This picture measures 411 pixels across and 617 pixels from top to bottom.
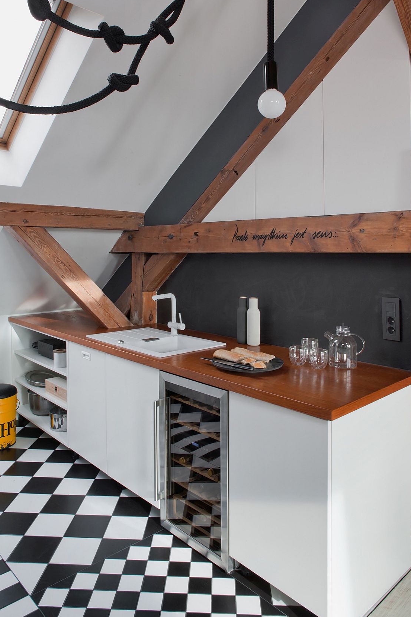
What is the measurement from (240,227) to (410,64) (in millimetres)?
1038

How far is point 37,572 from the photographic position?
1933 millimetres

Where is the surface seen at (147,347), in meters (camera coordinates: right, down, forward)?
(-0.33, 0.22, 2.64)

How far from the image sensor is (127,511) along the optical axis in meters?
2.37

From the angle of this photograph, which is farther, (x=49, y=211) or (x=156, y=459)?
(x=49, y=211)

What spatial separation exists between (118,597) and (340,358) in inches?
50.3

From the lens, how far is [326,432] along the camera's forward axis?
1483mm

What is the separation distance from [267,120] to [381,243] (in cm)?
97

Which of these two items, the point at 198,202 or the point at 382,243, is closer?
the point at 382,243

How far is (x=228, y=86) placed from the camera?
256 cm

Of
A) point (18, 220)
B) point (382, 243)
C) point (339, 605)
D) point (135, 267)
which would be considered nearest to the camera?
point (339, 605)

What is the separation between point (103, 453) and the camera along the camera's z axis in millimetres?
2605

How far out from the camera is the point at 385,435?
1.72m

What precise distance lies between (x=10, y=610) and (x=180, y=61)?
2.49m

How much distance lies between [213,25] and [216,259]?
4.00ft

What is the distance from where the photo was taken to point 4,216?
8.58 ft

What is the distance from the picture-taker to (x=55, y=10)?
2.02m

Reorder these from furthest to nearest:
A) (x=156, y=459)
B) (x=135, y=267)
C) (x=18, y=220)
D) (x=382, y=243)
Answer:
1. (x=135, y=267)
2. (x=18, y=220)
3. (x=156, y=459)
4. (x=382, y=243)

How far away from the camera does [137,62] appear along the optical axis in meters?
1.64

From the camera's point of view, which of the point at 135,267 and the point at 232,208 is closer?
the point at 232,208

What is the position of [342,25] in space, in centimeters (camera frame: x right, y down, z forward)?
(60, -124, 203)

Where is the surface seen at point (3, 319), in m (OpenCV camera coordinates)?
(-1.50, 0.08, 3.49)

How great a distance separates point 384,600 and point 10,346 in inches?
114
